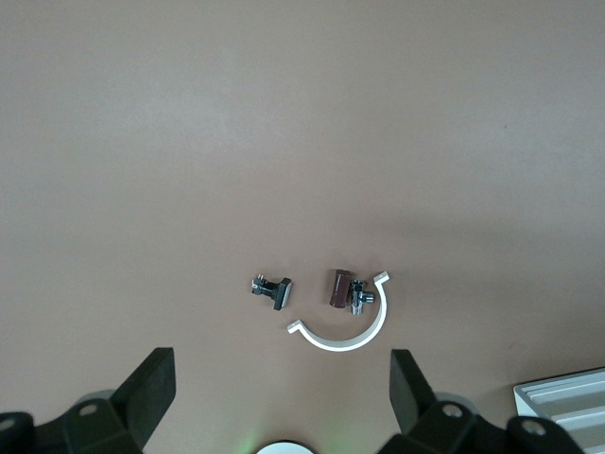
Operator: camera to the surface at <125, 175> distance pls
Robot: around 62.0 cm
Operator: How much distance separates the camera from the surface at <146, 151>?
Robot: around 61.1 cm
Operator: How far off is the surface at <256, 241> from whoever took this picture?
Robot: around 63.5 cm
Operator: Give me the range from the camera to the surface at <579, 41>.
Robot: around 56.0 cm
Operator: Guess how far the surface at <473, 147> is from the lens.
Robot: around 59.5 cm
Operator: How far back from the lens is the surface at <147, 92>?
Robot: around 59.2 cm
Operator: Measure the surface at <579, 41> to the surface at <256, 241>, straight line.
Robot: around 59.9 cm
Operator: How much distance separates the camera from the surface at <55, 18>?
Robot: around 57.5 cm
